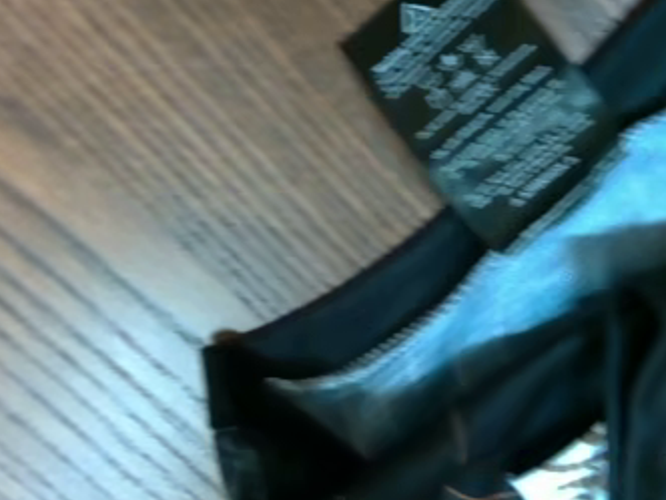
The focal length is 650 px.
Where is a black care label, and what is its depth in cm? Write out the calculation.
Location: (492, 105)
Opposite edges: (414, 152), (548, 40)
Span in the image = √((548 − 414)² + (152 − 40)²) = 175 px
True span ≈ 3.2 cm
Distance from the camera = focal length × true span / span in the image = 650 × 3.2 / 175 = 11.9 cm
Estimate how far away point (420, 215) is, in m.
0.13
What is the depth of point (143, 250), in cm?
13.8
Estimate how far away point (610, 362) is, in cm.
13.4
